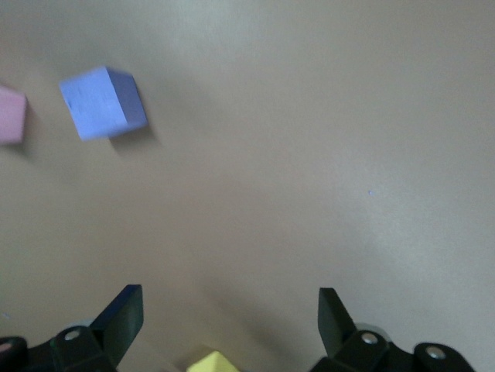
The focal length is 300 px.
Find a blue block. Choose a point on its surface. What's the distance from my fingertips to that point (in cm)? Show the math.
Where the fingertips would meet: pixel (231, 302), depth ≈ 16.4 cm
Blue block: pixel (103, 101), depth ≈ 32.3 cm
Ahead = object depth - fingertip depth = 32.3 - 16.4 = 15.9 cm
Right of the fingertips ≈ -14.9 cm
Down from the fingertips ≈ -15.7 cm
Straight-line distance = sqrt(ahead^2 + right^2 + down^2) = sqrt(15.9^2 + (-14.9)^2 + (-15.7)^2) = 26.9 cm
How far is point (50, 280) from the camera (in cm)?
45.0
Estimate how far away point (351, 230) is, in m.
0.405
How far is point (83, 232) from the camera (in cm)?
42.8
